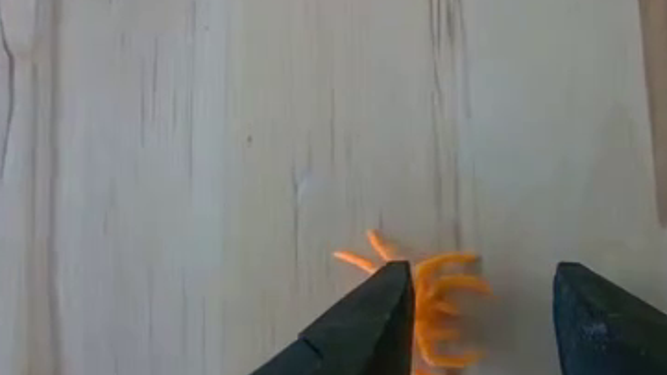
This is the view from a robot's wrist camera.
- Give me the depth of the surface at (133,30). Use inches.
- approx. 5.5 inches
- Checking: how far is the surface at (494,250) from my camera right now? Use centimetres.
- approx. 11.6 centimetres
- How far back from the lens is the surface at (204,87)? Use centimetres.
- approx. 13.4 centimetres
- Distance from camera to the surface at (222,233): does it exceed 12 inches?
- no
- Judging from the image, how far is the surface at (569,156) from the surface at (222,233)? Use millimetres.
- approx. 73 millimetres
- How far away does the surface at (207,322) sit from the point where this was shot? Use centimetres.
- approx. 12.6 centimetres
